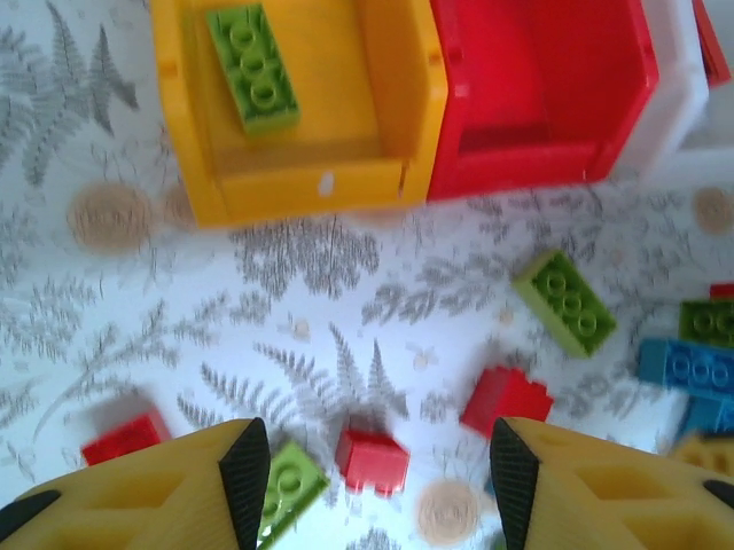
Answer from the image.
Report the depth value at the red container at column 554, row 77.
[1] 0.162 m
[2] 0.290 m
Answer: 2
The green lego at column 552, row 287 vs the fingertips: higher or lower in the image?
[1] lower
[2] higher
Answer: 2
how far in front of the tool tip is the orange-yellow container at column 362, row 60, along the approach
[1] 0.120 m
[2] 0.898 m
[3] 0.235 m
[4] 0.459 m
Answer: 3
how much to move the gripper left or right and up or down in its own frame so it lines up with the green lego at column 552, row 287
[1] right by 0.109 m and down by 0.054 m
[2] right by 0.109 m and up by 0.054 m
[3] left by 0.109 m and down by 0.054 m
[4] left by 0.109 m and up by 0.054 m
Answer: 1
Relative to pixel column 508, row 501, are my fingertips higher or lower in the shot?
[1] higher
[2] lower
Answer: 1
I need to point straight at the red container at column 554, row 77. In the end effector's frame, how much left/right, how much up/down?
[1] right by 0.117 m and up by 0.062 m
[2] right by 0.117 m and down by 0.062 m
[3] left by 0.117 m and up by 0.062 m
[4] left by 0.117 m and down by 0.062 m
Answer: 1
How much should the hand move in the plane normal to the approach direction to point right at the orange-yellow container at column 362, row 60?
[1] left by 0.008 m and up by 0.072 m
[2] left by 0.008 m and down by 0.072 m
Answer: 1
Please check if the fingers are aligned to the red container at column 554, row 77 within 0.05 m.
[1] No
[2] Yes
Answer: 1
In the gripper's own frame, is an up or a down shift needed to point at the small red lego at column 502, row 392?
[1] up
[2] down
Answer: 2
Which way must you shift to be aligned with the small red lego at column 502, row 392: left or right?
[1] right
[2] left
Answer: 1
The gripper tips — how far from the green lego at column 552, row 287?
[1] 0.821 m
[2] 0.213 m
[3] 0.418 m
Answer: 2
